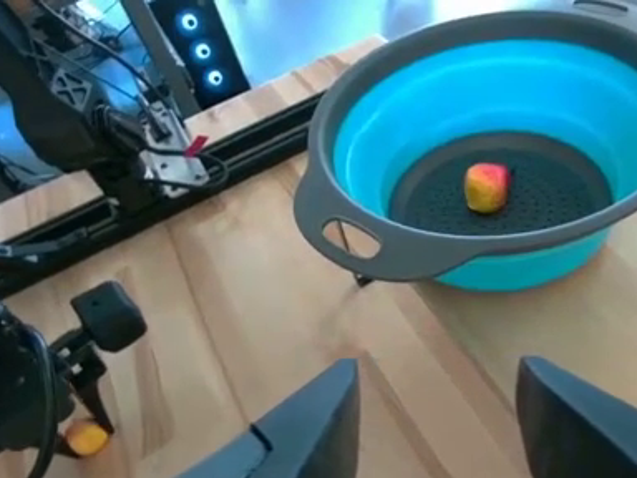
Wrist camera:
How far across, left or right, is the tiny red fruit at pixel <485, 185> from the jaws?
Estimate: 4.1cm right.
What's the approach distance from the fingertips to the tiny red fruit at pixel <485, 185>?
The tiny red fruit at pixel <485, 185> is 23.2cm ahead.
